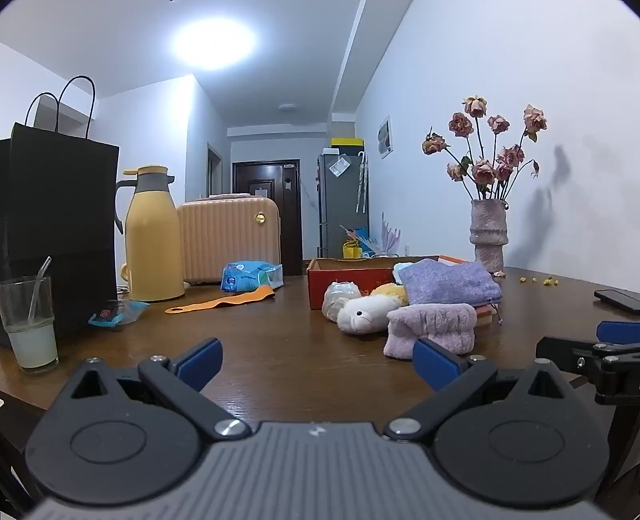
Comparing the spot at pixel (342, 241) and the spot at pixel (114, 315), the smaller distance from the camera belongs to the spot at pixel (114, 315).
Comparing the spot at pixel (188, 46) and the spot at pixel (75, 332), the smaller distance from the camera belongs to the spot at pixel (75, 332).
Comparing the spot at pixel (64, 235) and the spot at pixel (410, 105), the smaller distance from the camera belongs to the spot at pixel (64, 235).
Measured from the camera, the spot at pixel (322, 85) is 324 cm away.
